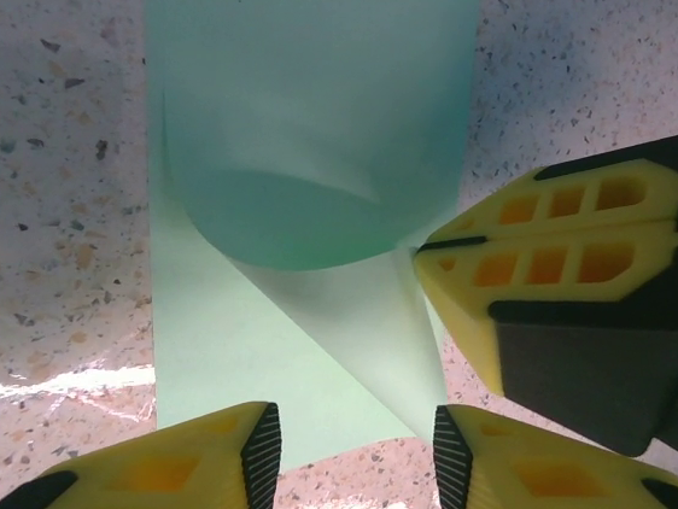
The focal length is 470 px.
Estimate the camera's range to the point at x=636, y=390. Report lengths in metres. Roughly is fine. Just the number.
0.09

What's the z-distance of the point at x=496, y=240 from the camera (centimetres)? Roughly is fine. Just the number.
11

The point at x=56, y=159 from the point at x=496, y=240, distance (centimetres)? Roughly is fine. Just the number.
10

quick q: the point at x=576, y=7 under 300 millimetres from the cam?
Yes

